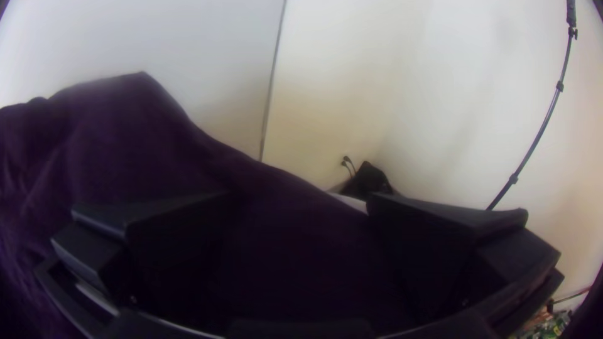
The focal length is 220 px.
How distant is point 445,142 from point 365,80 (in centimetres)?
61.8

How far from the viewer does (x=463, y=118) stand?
0.888 meters

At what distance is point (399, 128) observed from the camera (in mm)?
1145

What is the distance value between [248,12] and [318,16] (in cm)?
18.8

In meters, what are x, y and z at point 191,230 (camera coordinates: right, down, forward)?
(-0.041, 0.032, 0.068)

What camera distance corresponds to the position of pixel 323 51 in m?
0.581

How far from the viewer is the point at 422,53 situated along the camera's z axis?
3.129 feet

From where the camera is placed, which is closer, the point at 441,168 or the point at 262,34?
the point at 262,34

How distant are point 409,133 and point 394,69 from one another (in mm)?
406

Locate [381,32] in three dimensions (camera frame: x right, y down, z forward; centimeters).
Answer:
(28.9, -40.7, 67.3)

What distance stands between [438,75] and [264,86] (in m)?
0.902

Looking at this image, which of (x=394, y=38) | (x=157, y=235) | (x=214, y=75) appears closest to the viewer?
(x=157, y=235)

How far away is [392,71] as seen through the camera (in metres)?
0.866

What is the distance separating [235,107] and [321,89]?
0.272m

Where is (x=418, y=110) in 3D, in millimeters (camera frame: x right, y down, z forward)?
(635, -181, 1047)

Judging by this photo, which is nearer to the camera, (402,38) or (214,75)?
(214,75)

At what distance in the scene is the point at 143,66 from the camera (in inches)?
13.29

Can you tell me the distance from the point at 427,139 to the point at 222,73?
1.052 m

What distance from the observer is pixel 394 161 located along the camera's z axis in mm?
1194

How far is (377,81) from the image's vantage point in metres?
0.835

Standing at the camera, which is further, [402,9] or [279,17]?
[402,9]

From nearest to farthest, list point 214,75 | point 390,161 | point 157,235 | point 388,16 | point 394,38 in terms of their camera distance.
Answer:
point 157,235 → point 214,75 → point 388,16 → point 394,38 → point 390,161

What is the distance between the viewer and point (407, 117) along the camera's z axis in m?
1.097
